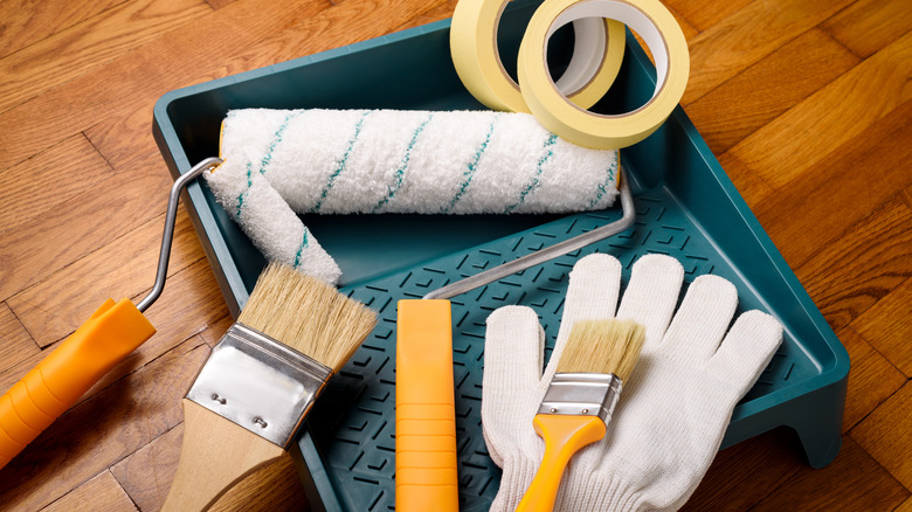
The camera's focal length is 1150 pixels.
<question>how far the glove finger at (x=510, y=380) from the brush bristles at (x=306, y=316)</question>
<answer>Looks like 11.7 centimeters.</answer>
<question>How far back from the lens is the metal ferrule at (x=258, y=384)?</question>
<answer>Close to 59.5 centimeters.</answer>
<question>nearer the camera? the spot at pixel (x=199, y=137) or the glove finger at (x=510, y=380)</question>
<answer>I'd say the glove finger at (x=510, y=380).</answer>
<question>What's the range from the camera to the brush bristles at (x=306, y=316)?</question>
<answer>Around 61.2 centimeters.</answer>
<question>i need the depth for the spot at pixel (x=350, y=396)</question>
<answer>About 64.7 centimeters.</answer>
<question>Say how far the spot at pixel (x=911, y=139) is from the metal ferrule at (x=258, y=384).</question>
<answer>49.4 centimeters or so.</answer>
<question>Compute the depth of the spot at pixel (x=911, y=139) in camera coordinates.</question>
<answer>Estimated at 80.5 centimeters.</answer>
